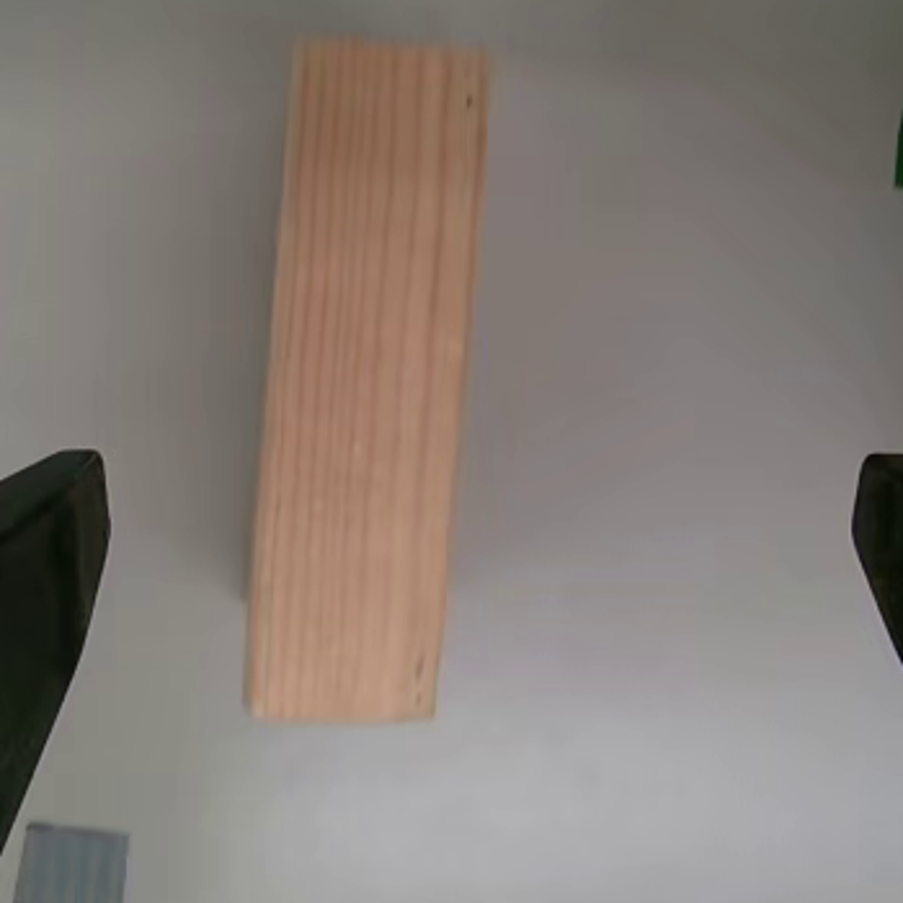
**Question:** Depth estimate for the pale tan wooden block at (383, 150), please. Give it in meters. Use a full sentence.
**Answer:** The depth of the pale tan wooden block at (383, 150) is 0.180 m.

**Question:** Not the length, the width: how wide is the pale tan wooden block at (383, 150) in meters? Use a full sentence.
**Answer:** Measured across, the pale tan wooden block at (383, 150) comes to 0.035 m.

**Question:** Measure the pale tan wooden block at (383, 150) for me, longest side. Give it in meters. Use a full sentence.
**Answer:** The physical length of the pale tan wooden block at (383, 150) comes to roughly 0.122 m.

